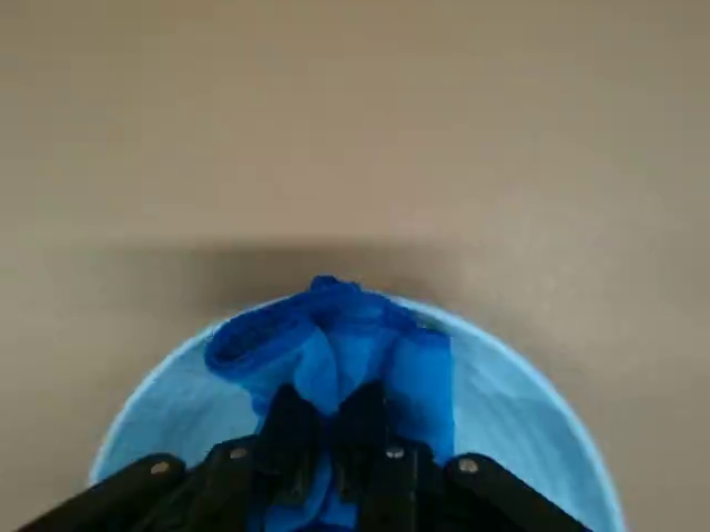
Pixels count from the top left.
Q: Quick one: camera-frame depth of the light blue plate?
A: 16.2 centimeters
